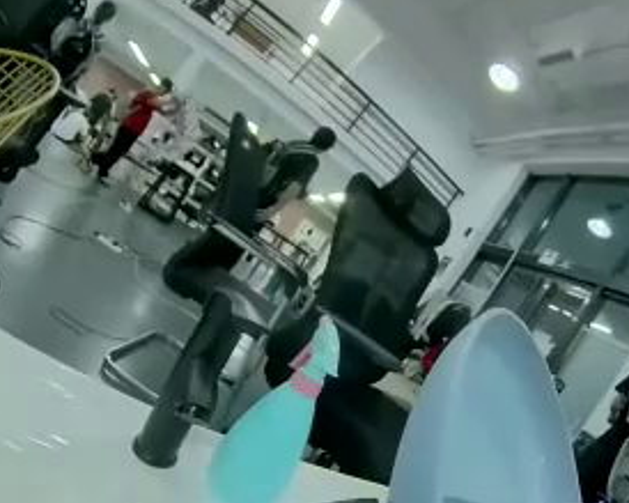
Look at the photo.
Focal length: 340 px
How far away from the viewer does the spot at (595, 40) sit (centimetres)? 329
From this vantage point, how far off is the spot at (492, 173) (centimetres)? 574
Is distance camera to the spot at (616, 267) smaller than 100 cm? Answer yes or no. no
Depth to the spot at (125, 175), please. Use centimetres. 454
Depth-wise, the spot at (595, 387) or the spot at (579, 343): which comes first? spot at (595, 387)
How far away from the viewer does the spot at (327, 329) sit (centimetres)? 35
